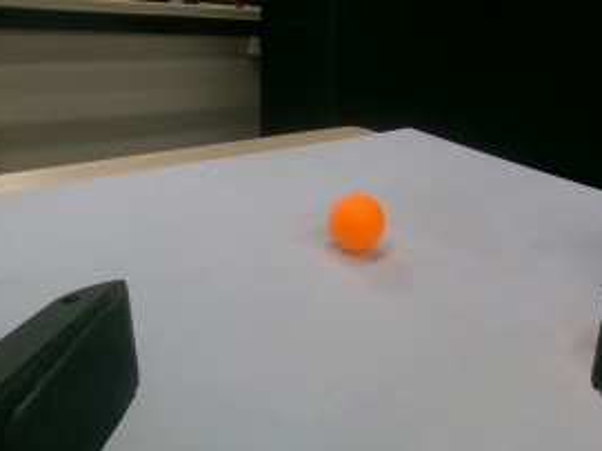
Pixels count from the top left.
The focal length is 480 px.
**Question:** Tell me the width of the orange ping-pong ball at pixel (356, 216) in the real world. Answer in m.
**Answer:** It measures about 0.036 meters.

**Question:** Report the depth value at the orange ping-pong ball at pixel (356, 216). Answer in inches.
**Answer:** It's roughly 12.9 inches from the lens.

